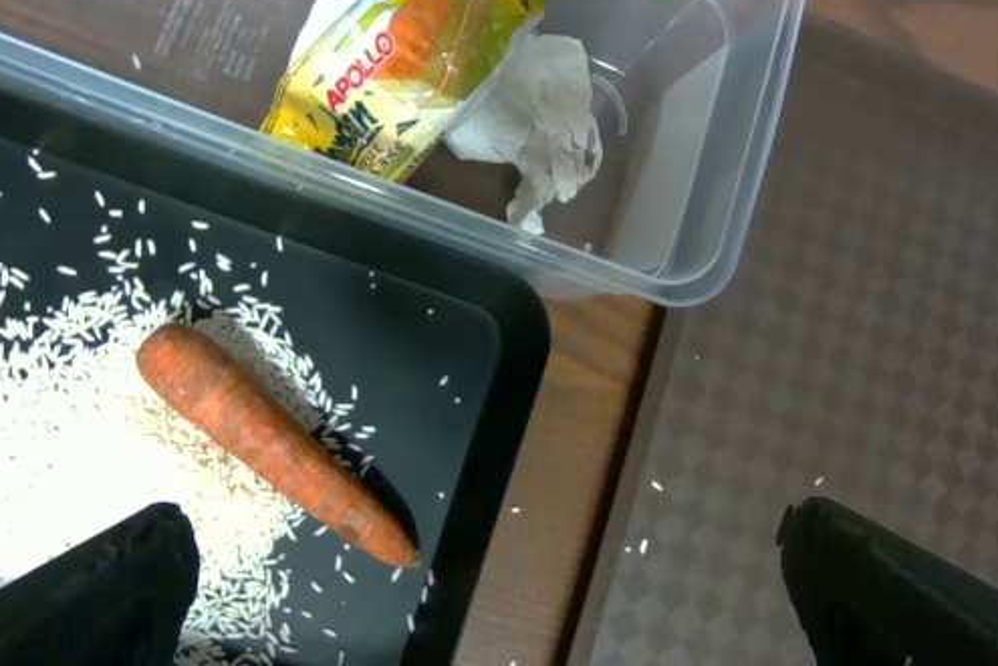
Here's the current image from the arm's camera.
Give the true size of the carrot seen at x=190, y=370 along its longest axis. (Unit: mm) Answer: Around 126 mm.
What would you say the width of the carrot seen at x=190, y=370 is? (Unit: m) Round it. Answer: Around 0.02 m.
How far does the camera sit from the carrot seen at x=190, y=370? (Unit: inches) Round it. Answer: Around 9 in.
